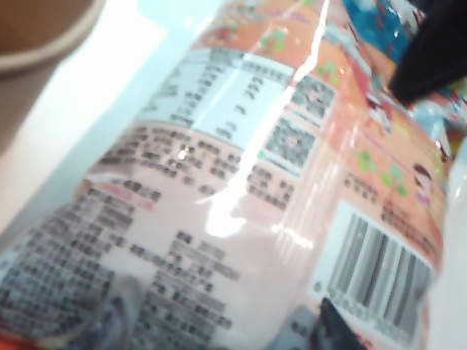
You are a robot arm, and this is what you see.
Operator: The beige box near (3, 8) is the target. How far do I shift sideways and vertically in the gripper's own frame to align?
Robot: Move 3.3 inches to the left and 1.5 inches up.
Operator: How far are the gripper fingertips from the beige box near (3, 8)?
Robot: Distance is 5.2 inches.
